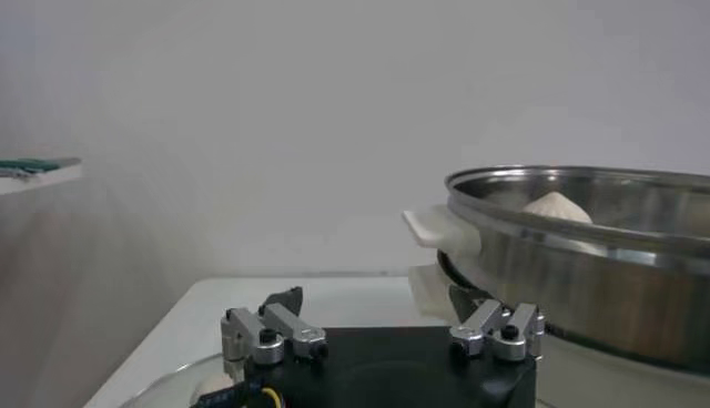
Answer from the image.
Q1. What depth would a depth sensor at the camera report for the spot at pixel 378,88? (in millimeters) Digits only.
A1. 575

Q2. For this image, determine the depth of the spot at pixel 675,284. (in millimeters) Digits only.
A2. 183

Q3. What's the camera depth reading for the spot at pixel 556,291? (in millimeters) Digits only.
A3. 214

